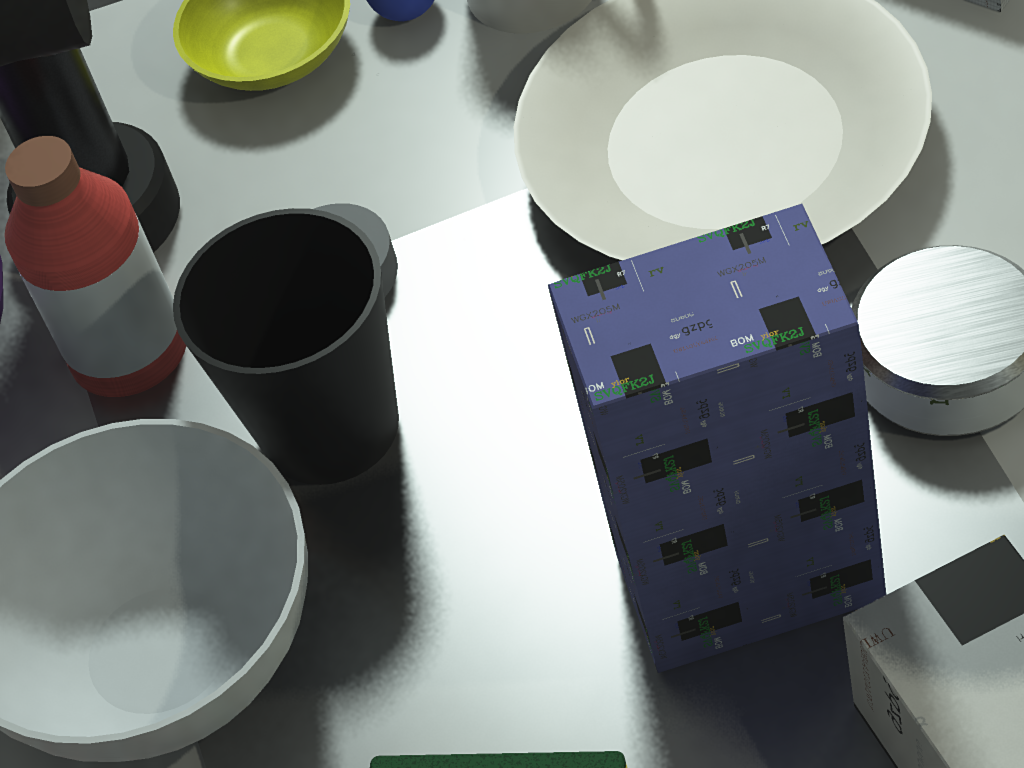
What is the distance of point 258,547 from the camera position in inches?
41.82

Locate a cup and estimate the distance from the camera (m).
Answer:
[291,315], 1.111 m

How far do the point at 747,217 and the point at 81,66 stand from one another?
31.9cm

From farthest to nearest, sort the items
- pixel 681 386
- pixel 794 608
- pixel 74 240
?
pixel 74 240, pixel 794 608, pixel 681 386

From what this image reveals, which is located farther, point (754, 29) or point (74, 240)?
point (754, 29)

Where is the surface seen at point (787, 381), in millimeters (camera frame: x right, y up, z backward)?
(100, 1, -887)

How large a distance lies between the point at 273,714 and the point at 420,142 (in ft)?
1.08

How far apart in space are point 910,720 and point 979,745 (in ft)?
0.10

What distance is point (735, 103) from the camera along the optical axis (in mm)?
1197

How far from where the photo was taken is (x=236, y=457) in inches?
41.38

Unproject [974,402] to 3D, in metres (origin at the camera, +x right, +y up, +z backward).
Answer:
(0.196, -0.008, -1.036)

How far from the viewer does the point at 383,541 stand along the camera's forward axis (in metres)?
1.08

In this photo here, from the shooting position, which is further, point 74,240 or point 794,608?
point 74,240

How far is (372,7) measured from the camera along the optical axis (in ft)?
4.16

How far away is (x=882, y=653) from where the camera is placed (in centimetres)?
92.1

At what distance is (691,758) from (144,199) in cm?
40.2

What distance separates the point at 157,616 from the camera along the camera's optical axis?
3.511 ft

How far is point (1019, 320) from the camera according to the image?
1.05m

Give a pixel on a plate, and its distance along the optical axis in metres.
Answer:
[720, 118], 1.192 metres
